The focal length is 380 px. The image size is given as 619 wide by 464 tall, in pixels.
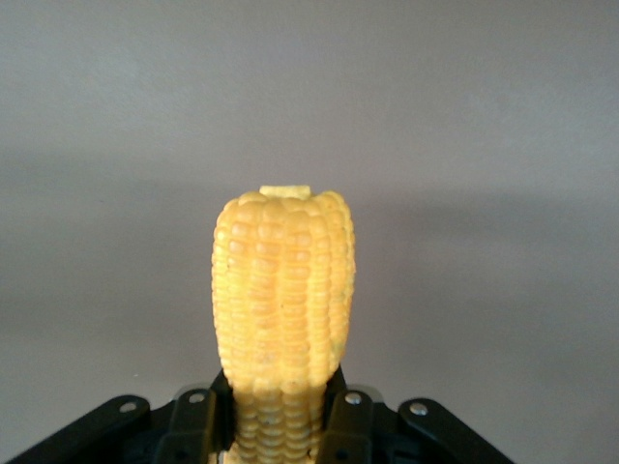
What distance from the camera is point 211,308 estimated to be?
292mm

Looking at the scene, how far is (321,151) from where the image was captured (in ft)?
0.848

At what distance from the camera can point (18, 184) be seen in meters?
0.275

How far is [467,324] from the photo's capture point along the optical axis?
11.18 inches

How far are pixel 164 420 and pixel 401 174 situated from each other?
0.207m

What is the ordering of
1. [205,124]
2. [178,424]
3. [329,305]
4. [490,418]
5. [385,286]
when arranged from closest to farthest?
[178,424], [329,305], [205,124], [385,286], [490,418]

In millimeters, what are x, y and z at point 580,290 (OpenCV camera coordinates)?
(198, 42, 273)

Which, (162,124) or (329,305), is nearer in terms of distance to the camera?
(329,305)

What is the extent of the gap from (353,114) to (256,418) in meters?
0.196

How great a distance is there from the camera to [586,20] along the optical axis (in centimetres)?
23.2

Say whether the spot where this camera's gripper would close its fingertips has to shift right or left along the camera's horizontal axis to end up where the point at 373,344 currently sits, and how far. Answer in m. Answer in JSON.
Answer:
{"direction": "right", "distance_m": 0.059}

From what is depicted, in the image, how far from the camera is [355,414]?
10.8cm

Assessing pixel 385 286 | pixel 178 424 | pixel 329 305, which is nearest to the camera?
pixel 178 424

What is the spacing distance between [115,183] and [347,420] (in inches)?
9.61

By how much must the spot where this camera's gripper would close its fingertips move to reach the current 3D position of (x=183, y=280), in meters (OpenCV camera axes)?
(-0.088, -0.023, 0.123)

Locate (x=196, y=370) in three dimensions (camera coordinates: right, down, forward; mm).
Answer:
(-94, 113, 305)

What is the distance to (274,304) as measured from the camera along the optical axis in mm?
116

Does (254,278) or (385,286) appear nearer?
(254,278)

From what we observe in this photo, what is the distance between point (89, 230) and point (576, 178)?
35.3cm

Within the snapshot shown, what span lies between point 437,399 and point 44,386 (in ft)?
1.083

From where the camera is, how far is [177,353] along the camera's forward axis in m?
0.303

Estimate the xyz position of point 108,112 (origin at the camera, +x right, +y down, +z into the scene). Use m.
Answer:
(-0.142, -0.085, 0.259)

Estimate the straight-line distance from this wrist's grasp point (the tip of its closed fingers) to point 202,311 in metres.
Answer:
0.149

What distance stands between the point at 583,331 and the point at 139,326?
0.344m

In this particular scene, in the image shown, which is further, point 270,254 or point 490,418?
point 490,418

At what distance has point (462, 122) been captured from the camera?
0.249 m

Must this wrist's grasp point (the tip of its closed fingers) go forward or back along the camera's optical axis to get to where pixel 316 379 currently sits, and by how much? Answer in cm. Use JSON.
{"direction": "back", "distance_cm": 3.8}
